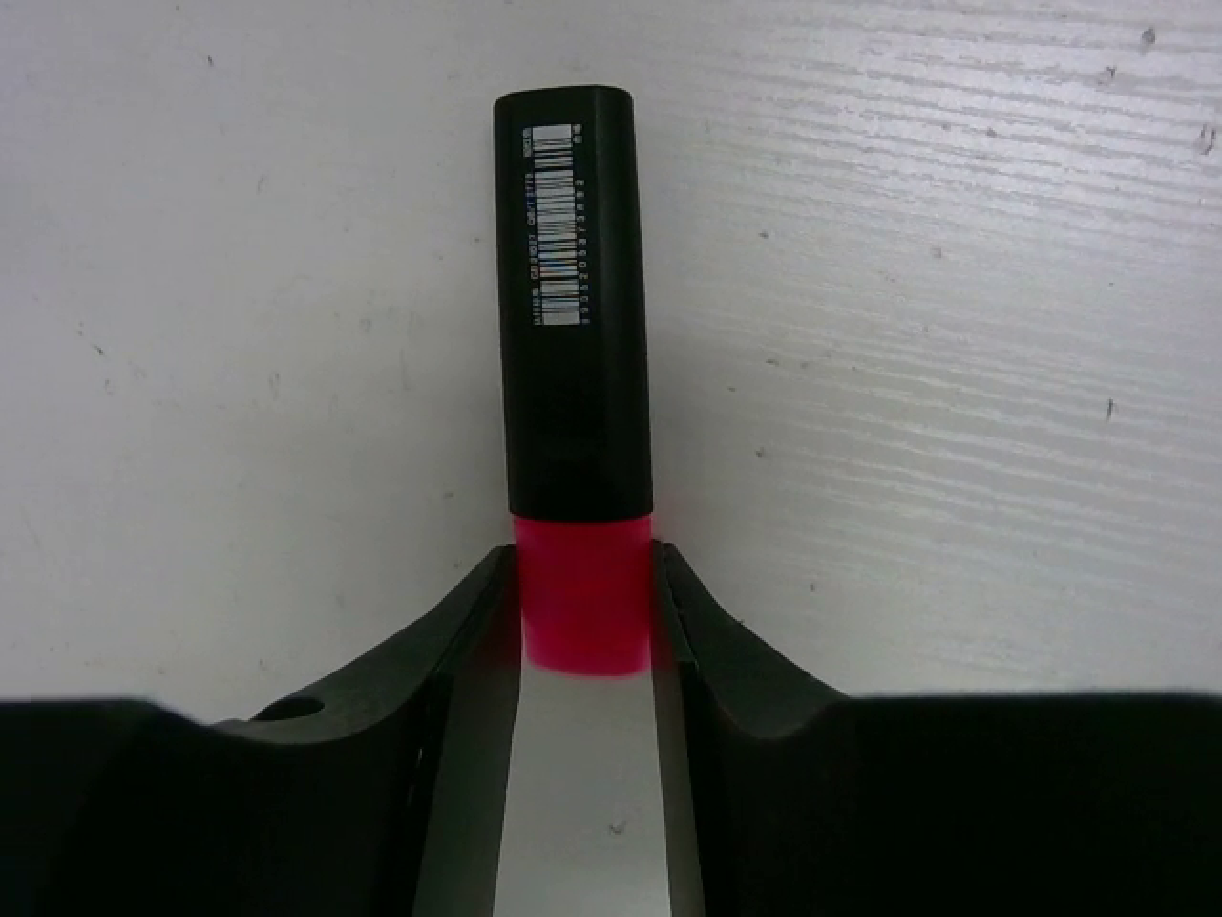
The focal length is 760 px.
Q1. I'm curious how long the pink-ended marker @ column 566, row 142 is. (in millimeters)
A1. Roughly 102 millimeters.

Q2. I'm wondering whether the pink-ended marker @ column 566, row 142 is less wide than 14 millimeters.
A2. No

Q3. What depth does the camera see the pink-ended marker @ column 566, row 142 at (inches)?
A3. Around 4.8 inches.

